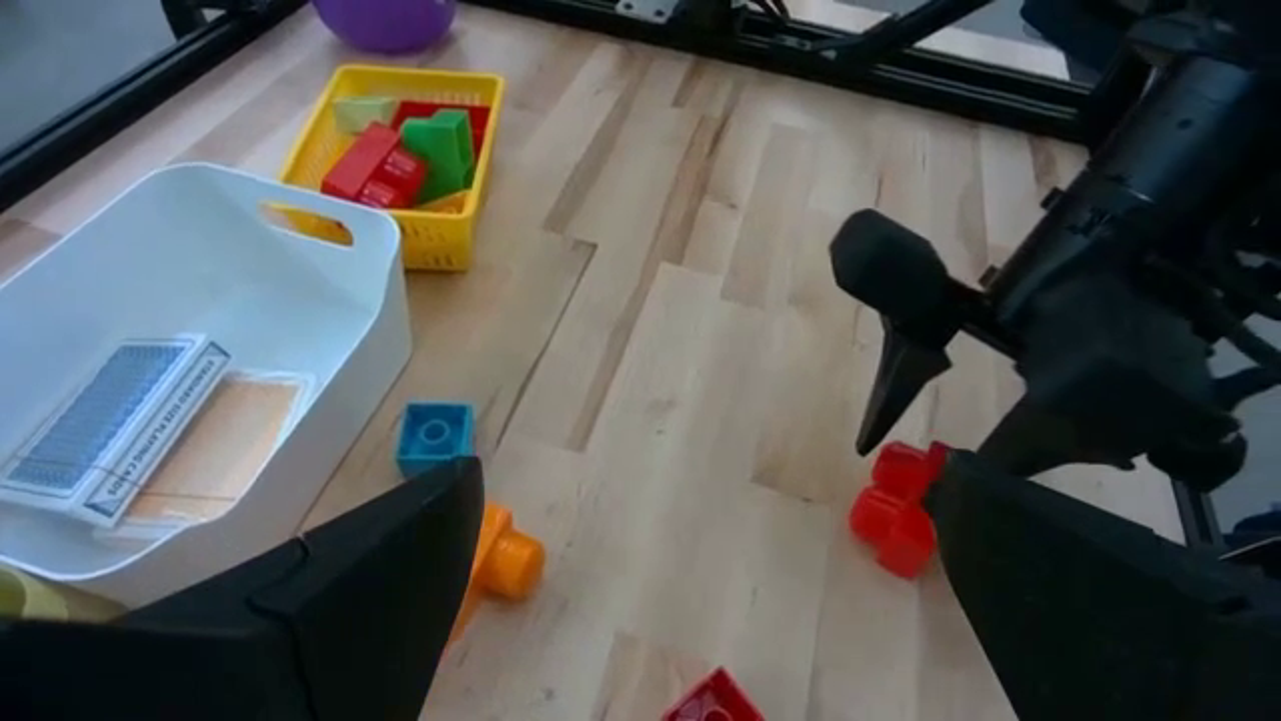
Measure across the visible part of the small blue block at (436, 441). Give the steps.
Real span ≈ 3.5 cm
Edge pixels: (399, 441), (471, 441)
Span in the image = 471 - 399 = 72 px
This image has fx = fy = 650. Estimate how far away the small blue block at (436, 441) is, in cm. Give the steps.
Distance = focal length * real span / span in the image = 650 * 3.5 / 72 = 31.6 cm
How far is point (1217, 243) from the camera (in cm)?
22.8
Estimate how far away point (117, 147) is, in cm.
45.4
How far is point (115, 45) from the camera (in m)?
0.50
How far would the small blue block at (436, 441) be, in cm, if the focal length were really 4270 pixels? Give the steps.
Distance = focal length * real span / span in the image = 4270 * 3.5 / 72 = 207.6 cm
